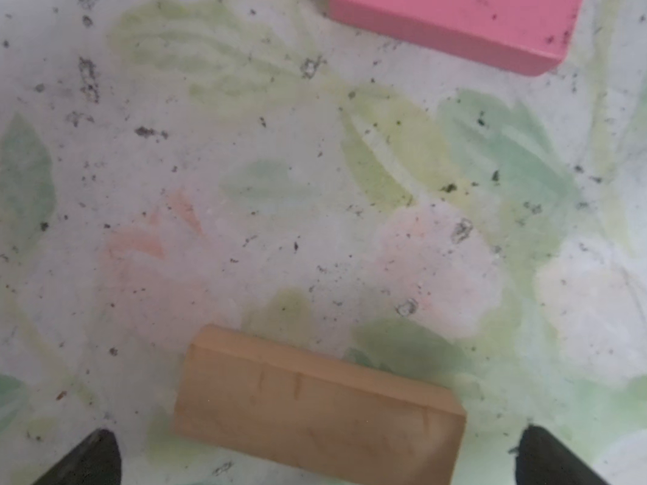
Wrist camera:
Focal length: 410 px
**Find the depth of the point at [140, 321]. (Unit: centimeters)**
Roughly 12.3 centimeters.

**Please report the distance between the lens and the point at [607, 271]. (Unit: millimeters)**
Close to 118 millimeters.

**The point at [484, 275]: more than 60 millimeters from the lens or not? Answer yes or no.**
Yes.

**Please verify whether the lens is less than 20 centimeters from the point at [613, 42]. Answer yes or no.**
Yes.

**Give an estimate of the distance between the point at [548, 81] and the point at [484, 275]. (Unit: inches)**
Approximately 2.1 inches.

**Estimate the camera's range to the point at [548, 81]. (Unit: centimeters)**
It's 11.3 centimeters away.

